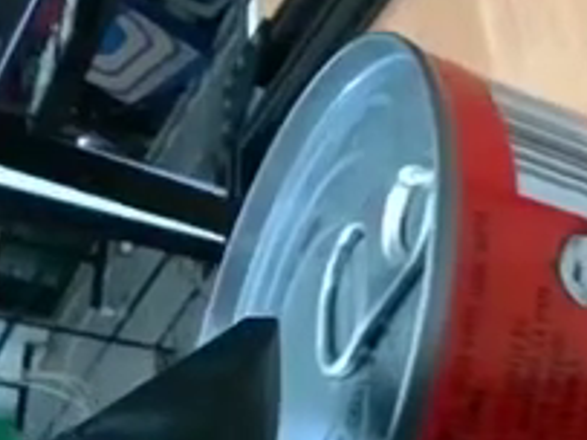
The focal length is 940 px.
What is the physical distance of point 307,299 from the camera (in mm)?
131

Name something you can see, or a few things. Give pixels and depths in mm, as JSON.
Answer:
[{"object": "top red can", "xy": [472, 389], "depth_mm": 94}]

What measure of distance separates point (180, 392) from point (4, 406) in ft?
15.442

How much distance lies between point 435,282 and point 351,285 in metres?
0.026

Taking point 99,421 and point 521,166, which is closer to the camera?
point 99,421

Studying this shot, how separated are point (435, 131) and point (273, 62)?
1.528ft

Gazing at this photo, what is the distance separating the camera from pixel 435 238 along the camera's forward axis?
0.097 m

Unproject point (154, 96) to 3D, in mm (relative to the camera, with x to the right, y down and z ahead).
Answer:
(-491, -448, 3473)

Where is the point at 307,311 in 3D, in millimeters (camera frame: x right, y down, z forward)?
(2, 13, 130)

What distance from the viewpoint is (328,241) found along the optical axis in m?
0.130

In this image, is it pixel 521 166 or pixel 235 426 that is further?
pixel 521 166

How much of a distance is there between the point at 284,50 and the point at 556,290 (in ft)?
1.532

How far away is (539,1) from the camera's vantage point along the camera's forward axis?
0.345 metres

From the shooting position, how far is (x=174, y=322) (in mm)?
3230

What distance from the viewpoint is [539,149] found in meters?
0.109

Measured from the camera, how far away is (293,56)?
0.534m

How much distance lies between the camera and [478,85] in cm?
11.4
